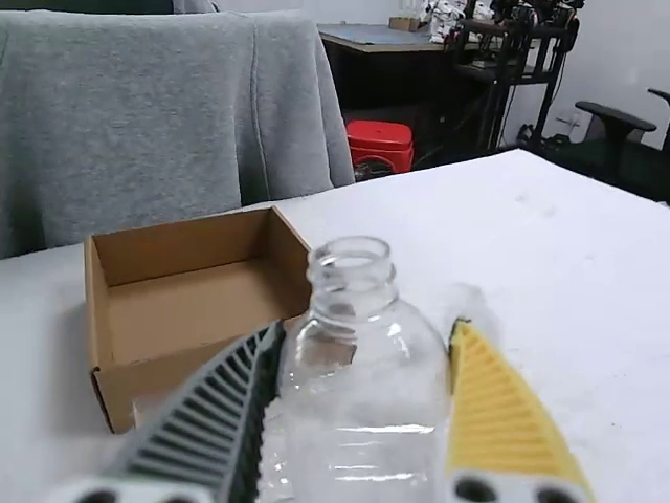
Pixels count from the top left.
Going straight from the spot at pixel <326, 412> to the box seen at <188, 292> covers 37 cm.
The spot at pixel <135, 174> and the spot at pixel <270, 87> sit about 17 cm from each other.
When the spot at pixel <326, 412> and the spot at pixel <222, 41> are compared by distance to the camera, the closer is the spot at pixel <326, 412>.
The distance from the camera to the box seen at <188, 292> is 45 cm.
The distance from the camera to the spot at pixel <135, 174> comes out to 51 cm.
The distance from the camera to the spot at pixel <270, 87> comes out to 53 cm.
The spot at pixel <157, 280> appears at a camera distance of 47 cm.
